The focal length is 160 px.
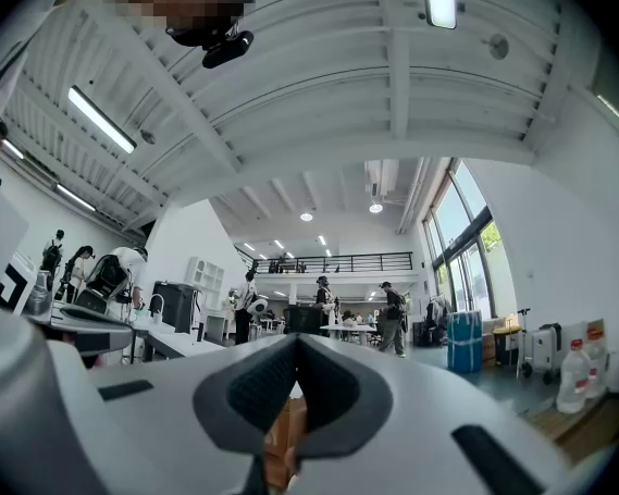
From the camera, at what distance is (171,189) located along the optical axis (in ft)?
7.669

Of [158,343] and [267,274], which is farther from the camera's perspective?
[267,274]

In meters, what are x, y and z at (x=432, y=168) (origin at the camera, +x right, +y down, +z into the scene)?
(3.506, -2.272, 3.861)

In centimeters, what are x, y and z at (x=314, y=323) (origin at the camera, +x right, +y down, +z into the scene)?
(8.6, 109.7, 223.0)

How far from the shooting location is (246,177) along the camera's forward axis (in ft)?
6.229

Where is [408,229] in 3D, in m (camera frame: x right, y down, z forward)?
(4.267, -0.817, 6.545)

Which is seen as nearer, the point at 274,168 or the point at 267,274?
the point at 274,168

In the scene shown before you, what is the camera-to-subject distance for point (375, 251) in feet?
21.237

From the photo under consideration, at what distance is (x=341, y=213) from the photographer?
7247 mm

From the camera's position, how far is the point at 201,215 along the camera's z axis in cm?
375.2

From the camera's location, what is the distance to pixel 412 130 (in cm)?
139.6

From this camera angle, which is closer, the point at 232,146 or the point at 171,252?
the point at 232,146

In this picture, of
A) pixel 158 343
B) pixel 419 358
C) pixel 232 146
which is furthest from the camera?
pixel 419 358

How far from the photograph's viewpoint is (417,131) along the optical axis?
137.5 centimetres

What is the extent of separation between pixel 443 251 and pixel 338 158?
4796 mm

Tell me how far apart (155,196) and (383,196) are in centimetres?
674.2

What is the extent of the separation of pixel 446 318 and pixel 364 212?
507.1 cm

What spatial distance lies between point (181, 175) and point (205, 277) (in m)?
2.567

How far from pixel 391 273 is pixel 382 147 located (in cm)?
567.7

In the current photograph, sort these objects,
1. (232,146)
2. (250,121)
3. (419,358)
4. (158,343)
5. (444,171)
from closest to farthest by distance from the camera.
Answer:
(158,343), (250,121), (232,146), (419,358), (444,171)

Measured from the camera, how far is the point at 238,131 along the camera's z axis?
61.44 inches

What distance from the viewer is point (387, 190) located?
5.577 metres

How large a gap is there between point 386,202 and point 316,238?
3340 mm
